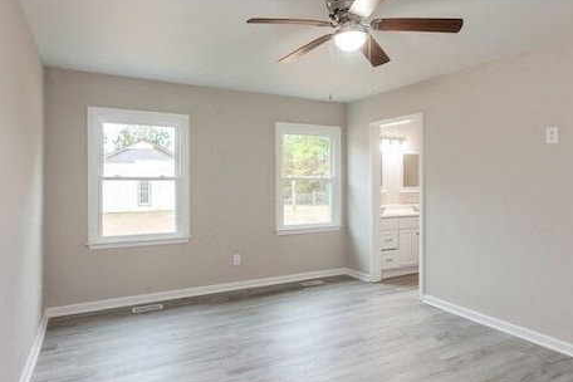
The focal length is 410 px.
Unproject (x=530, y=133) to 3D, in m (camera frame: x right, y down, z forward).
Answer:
(2.04, -0.48, 3.35)

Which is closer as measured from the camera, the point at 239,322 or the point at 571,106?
the point at 571,106

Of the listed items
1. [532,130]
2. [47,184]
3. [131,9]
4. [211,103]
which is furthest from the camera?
[211,103]

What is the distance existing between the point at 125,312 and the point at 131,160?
1.56 metres

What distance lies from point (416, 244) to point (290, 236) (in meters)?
1.86

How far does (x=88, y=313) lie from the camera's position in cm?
417

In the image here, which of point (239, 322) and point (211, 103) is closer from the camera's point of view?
point (239, 322)

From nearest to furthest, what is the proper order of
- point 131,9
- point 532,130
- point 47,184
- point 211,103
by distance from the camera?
point 131,9
point 532,130
point 47,184
point 211,103

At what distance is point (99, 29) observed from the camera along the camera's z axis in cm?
302

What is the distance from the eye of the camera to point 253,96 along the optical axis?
16.6ft

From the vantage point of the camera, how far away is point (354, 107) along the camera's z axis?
558 cm

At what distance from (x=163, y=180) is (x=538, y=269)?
3730 mm

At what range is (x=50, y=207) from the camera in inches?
161

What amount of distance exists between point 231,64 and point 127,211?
6.35 ft

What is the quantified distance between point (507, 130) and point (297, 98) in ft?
8.73

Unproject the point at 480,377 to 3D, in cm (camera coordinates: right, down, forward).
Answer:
(131, 126, 277)

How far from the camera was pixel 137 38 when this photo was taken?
3.19m

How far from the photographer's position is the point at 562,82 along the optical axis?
122 inches

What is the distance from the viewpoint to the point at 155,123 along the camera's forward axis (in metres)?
4.52

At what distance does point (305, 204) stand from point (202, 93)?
1964 millimetres

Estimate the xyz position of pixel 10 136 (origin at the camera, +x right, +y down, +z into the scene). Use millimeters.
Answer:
(-1512, -302, 2299)

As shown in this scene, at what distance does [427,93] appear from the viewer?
14.3 ft

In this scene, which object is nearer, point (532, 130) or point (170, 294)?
point (532, 130)
